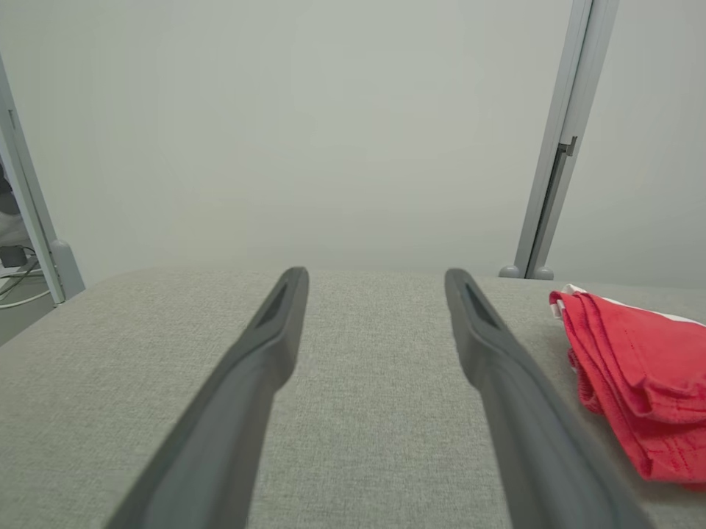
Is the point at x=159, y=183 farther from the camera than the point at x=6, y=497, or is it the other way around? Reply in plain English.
The point at x=159, y=183, I'd say.
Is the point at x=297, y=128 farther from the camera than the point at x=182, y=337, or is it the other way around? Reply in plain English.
The point at x=297, y=128, I'd say.
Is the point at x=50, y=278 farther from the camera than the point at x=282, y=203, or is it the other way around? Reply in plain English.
The point at x=50, y=278, I'd say.
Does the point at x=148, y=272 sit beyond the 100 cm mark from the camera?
no
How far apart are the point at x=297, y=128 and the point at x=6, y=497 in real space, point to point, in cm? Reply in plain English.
Straight line: 58.0 cm.
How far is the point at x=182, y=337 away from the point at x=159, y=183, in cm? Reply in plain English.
My estimate is 50.5 cm.
